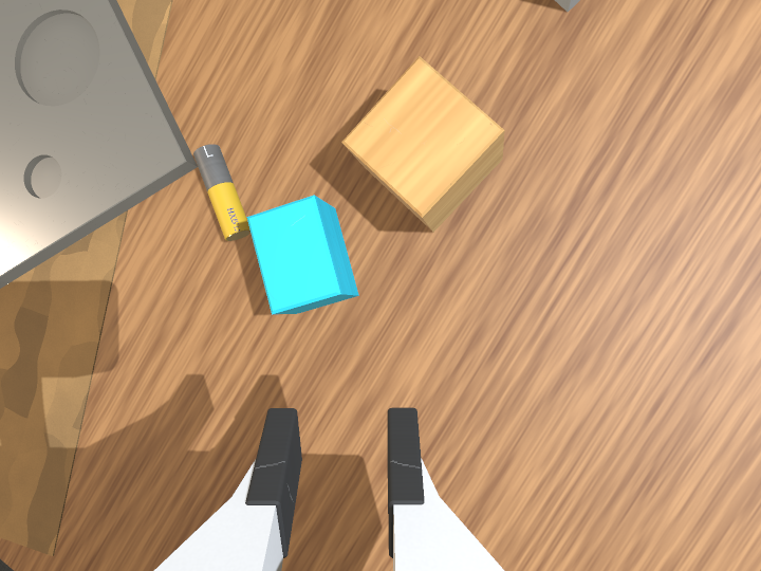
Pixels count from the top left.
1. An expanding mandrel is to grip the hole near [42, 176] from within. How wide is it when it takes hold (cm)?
2.4
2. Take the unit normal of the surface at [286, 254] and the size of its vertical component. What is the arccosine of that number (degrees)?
0
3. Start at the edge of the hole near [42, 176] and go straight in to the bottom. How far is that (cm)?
0.5
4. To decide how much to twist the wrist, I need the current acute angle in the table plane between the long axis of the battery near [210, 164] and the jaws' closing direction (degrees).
68
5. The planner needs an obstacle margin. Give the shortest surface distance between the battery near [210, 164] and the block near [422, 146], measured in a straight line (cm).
6.7
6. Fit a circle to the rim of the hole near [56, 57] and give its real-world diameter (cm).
5.4
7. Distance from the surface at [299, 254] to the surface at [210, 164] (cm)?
8.0
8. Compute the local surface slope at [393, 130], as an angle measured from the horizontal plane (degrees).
0
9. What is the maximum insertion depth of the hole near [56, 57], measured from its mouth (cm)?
0.4
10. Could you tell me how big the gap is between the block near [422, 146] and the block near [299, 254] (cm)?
2.5
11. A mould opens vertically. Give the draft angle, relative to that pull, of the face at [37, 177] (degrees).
89
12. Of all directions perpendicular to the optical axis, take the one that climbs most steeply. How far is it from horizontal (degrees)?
11
